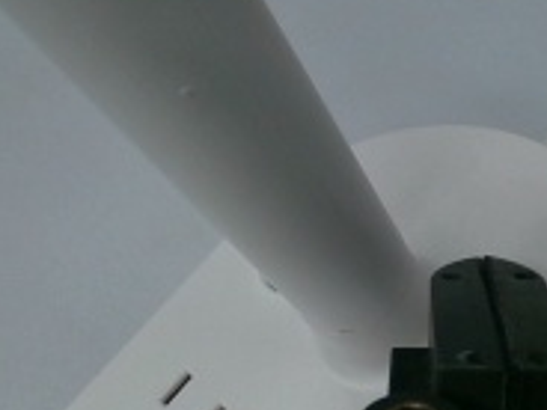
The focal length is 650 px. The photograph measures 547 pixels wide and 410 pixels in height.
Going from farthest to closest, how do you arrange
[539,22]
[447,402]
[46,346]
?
[46,346] > [539,22] > [447,402]

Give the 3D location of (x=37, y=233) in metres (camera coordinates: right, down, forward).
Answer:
(-0.081, 0.011, 0.251)

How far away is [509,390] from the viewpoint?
6.5cm

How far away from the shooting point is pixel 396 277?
3.94 inches

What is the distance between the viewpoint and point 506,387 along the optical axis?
6.5 centimetres

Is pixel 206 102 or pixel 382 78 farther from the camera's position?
pixel 382 78

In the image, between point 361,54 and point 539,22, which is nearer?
point 539,22

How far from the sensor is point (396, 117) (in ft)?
0.648

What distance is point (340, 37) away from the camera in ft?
0.771

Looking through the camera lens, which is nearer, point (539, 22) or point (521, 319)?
point (521, 319)

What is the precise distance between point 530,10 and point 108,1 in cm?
16.9

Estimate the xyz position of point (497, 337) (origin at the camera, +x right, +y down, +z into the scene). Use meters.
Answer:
(0.026, 0.015, 0.071)

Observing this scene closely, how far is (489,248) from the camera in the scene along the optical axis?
120mm

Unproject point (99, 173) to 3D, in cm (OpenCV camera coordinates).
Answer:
(-6.1, -1.1, 25.5)

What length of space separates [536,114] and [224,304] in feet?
0.325

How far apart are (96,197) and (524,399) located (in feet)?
0.667

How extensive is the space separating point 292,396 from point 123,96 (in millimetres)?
71

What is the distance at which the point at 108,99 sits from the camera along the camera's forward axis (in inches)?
2.88

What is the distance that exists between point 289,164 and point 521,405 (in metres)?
0.040

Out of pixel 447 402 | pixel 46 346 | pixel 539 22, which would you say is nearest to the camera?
pixel 447 402

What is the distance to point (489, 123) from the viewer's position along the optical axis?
0.178 meters

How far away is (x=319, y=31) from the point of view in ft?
0.798

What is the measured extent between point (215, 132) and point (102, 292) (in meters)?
0.152
